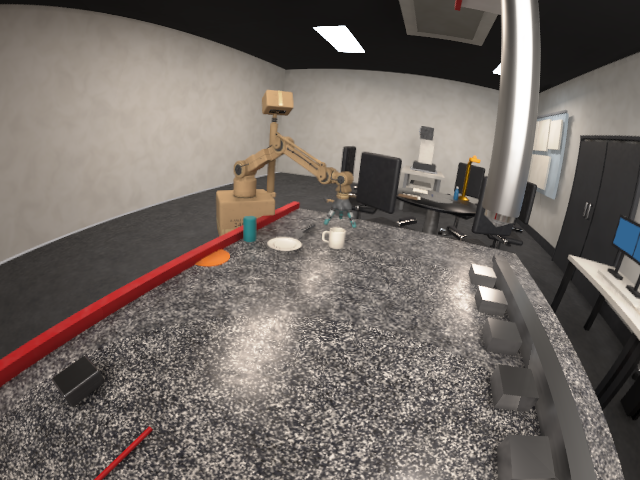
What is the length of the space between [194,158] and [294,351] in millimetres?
5804

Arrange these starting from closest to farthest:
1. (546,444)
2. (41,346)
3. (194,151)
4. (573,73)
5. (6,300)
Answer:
1. (546,444)
2. (41,346)
3. (6,300)
4. (573,73)
5. (194,151)

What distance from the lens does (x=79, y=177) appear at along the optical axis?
311.8 cm

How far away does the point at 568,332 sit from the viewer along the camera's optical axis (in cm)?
197.9

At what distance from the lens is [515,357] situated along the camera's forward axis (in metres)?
0.739

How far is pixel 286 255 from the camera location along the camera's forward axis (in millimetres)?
1359

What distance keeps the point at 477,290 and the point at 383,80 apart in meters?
7.716

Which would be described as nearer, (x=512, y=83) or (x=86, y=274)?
(x=512, y=83)

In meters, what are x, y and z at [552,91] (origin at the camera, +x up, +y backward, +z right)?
(3.274, -4.096, 5.127)

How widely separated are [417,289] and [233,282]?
2.520ft

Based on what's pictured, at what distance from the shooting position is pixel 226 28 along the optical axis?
4119mm

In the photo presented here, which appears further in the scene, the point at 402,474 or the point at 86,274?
the point at 86,274

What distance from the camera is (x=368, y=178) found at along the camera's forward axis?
103.37 inches

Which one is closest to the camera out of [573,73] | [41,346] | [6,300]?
[41,346]

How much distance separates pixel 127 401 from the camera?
1.615ft

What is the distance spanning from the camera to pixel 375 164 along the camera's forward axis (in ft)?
8.280

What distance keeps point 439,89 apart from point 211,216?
6720mm

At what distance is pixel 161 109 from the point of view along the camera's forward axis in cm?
428.8

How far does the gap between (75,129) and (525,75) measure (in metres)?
4.891

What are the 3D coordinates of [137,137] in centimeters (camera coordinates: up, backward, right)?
(179.1, -398.9, -319.0)

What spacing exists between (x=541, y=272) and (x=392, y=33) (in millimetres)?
4706

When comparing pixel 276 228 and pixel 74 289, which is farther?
pixel 74 289

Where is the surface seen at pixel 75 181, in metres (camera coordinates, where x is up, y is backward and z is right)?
(0.883, -3.065, -3.691)
